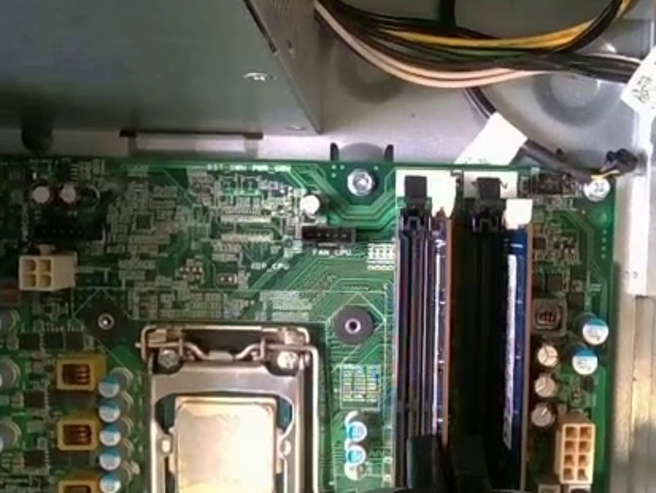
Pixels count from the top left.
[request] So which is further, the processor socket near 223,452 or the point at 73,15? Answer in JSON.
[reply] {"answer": "processor socket near 223,452"}
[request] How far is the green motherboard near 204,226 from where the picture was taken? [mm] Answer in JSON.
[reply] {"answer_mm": 196}
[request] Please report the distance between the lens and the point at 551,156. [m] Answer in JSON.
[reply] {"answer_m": 0.185}
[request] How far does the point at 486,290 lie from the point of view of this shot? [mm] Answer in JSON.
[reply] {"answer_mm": 173}
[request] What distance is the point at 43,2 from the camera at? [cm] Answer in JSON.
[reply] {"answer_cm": 8.9}
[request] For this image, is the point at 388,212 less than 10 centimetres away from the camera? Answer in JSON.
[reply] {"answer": false}
